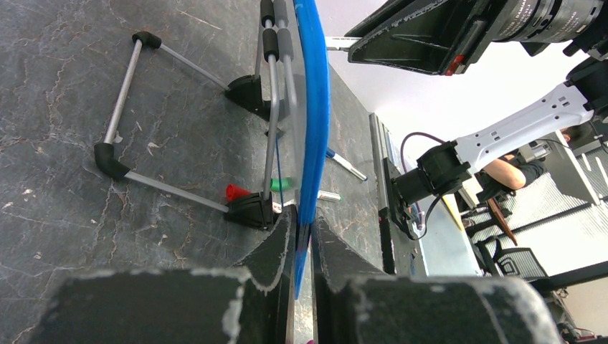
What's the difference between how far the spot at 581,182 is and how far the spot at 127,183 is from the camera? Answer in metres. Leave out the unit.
0.846
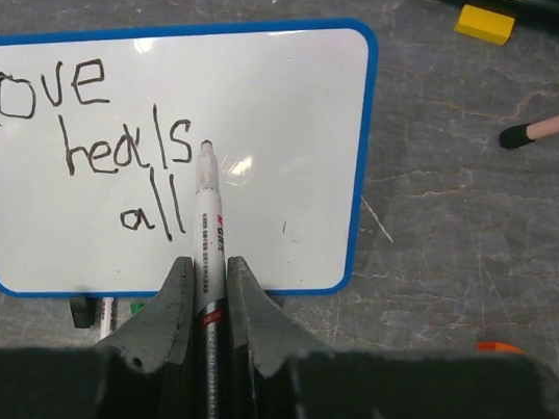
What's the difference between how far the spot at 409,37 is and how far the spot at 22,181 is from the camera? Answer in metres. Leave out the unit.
0.181
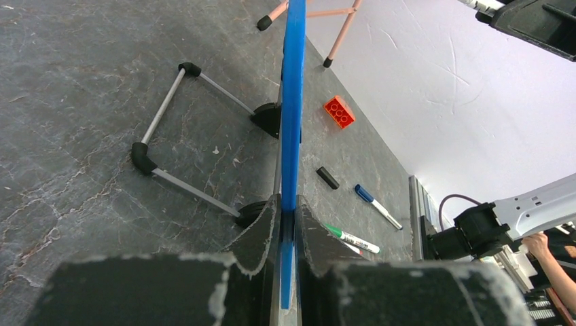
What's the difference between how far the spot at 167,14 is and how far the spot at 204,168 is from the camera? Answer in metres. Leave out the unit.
0.080
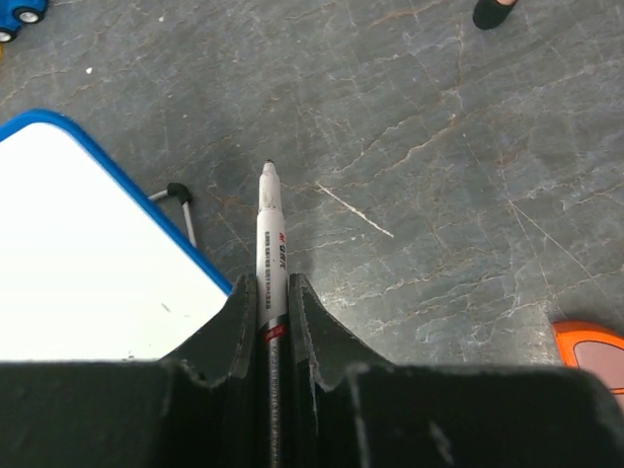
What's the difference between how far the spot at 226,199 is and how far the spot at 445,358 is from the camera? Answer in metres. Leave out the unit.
0.065
